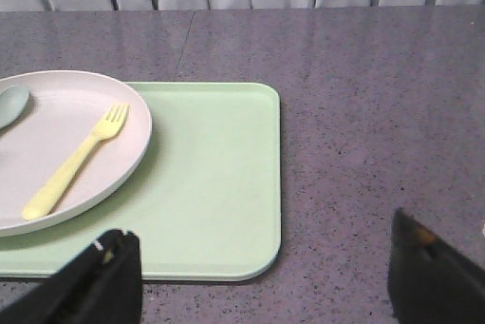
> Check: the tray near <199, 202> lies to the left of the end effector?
Yes
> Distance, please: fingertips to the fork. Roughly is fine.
Around 344 mm, I'd say.
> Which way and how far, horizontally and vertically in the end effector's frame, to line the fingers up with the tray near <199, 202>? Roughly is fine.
The gripper should go 51 mm left and 131 mm down.
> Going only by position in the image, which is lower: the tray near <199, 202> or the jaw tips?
The jaw tips are lower in the image.
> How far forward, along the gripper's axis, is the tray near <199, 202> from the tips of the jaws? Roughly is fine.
262 mm in the pointing direction.
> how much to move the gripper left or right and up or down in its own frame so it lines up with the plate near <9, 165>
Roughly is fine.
It's 236 mm left and 118 mm down.
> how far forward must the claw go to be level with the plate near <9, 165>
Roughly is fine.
I'd say 309 mm.
